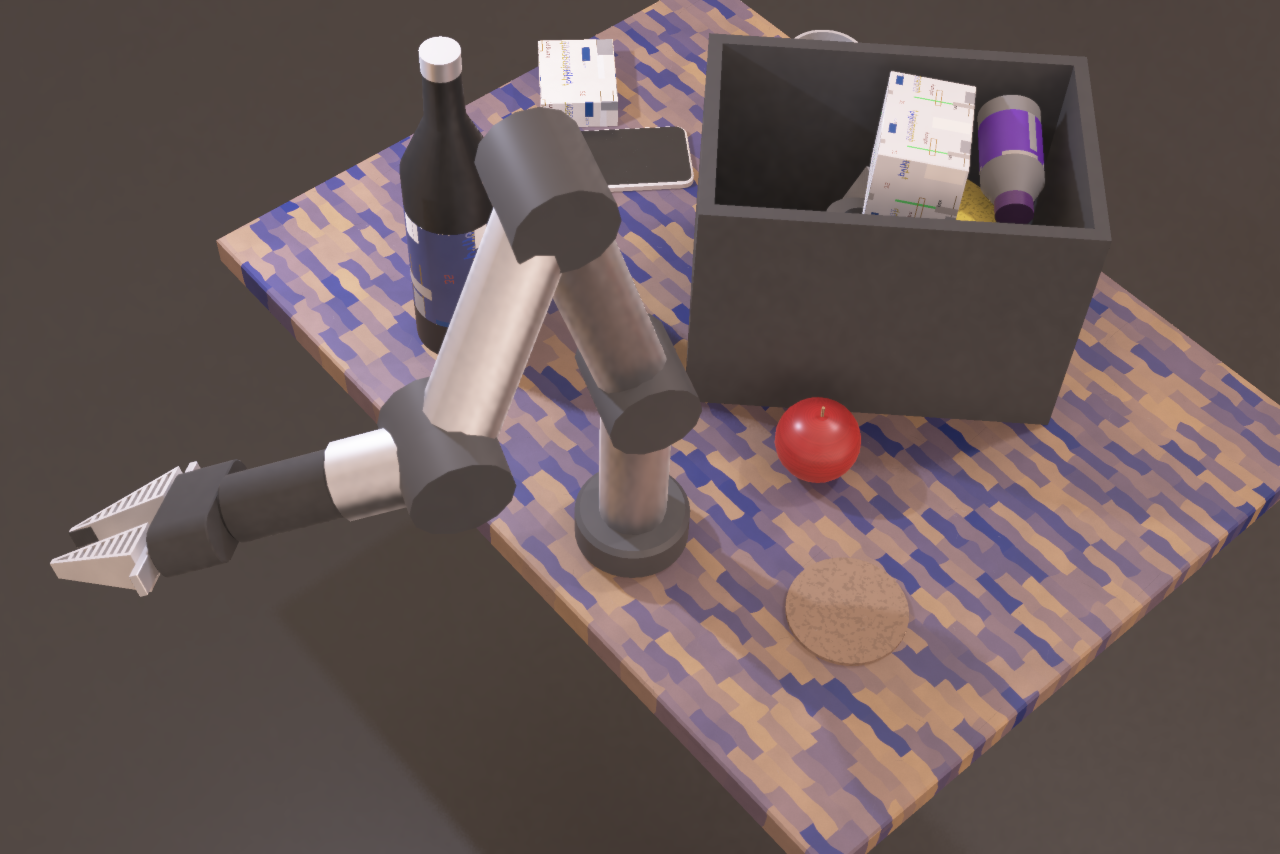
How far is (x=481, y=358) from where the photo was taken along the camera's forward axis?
1.062m

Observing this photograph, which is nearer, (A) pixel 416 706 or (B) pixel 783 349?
(B) pixel 783 349

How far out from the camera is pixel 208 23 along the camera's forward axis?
9.369 ft

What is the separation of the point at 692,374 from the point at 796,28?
158.0cm

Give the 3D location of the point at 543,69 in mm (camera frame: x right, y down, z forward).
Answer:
(-90, -334, 1666)

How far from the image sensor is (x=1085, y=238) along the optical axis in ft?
4.241

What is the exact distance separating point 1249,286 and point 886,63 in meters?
1.346

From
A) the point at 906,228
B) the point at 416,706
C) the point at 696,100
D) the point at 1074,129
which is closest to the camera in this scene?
the point at 906,228

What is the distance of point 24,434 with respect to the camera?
235.2 cm

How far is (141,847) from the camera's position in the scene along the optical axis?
2.008 m

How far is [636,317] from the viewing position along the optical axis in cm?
115.4

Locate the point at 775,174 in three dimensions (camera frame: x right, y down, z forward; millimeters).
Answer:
(116, -215, 1521)

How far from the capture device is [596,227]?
3.433ft

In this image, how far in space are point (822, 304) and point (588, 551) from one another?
260 millimetres

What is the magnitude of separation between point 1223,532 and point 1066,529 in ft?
0.408

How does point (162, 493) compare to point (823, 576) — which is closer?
point (162, 493)

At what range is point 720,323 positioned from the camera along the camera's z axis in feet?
4.564
